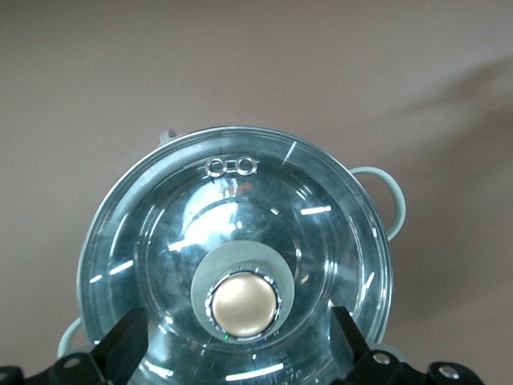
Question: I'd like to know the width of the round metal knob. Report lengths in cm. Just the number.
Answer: 3.7

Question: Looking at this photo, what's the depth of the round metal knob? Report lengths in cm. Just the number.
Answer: 17.9

